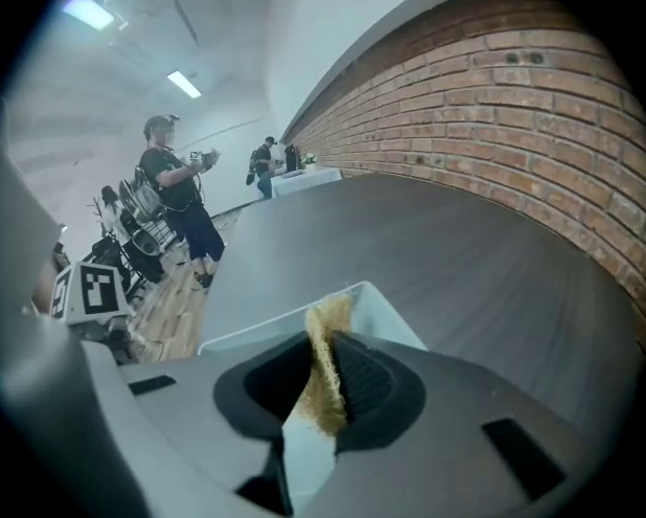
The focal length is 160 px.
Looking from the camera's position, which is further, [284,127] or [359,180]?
[284,127]

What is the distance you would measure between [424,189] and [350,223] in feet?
1.16

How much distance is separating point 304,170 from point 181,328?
2.01m

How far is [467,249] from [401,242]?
0.393ft

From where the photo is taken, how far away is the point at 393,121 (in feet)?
1.88

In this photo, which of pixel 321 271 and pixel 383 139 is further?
pixel 383 139

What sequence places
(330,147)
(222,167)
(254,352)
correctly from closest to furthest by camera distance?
(254,352) → (330,147) → (222,167)

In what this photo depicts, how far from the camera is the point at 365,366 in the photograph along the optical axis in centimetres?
7.3

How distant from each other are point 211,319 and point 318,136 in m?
1.87

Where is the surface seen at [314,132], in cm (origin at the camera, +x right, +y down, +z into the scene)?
(-9.5, -141.8, 148.6)

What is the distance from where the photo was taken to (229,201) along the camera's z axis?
3.76m

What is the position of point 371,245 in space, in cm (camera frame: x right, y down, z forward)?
(8.9, -2.5, 28.2)

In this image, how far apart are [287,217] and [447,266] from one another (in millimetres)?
436

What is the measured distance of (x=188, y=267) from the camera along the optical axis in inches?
81.92

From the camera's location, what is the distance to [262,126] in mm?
2998

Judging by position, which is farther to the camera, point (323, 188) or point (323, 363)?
point (323, 188)

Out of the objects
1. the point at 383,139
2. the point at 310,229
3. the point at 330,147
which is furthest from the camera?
the point at 330,147

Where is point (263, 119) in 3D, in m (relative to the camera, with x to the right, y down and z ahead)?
(-1.414, -3.350, 2.920)

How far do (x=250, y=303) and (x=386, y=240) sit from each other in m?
0.26

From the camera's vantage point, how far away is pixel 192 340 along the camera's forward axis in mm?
1048

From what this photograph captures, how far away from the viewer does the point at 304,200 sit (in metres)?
0.60

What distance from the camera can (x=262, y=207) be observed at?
660 mm

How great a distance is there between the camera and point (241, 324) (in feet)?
0.64
